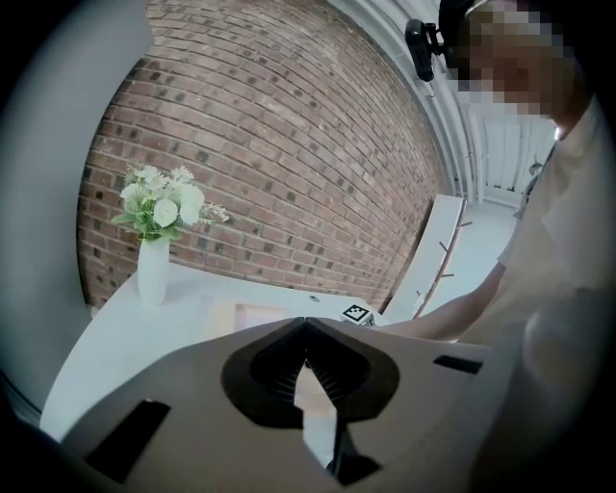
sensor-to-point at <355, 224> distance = 0.81 meters
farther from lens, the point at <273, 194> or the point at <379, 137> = the point at <379, 137>
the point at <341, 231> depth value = 0.78 meters
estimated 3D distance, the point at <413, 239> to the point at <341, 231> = 1.00 meters
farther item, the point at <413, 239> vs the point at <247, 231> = the point at <413, 239>
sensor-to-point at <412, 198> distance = 1.04 meters
